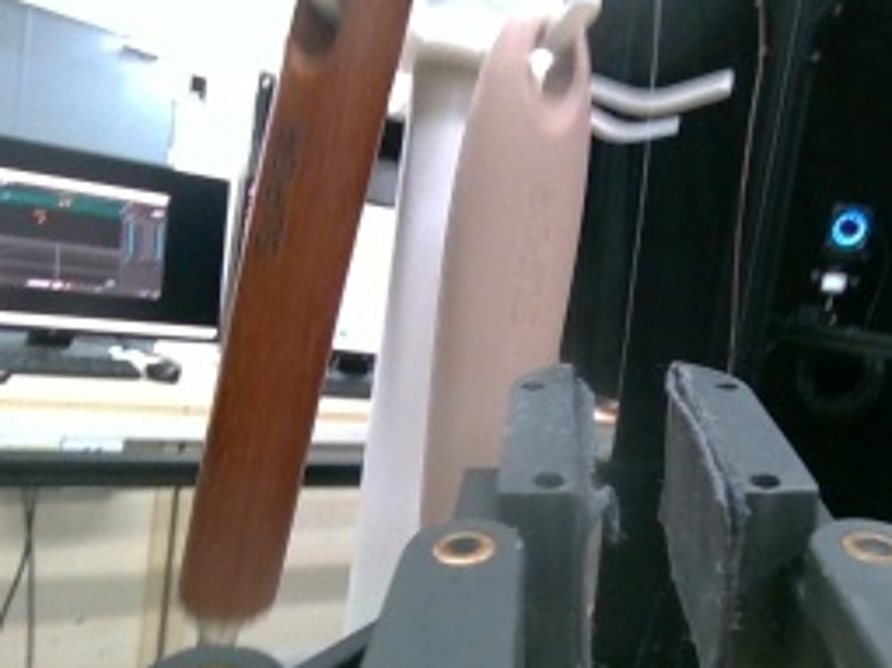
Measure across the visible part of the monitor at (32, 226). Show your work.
Actual size ≈ 33.7 cm
Edge pixels: (20, 329), (42, 145)
Size in the image = √((42 - 20)² + (329 - 145)²) = 185 px
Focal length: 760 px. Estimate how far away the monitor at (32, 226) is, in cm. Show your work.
Distance from the camera = focal length · actual size / size in the image = 760 · 33.7 / 185 = 138.4 cm
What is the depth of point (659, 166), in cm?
132.3
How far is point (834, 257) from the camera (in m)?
1.326
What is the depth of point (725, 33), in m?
1.308
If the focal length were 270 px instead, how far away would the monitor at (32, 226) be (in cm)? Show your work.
Distance from the camera = focal length · actual size / size in the image = 270 · 33.7 / 185 = 49.2 cm
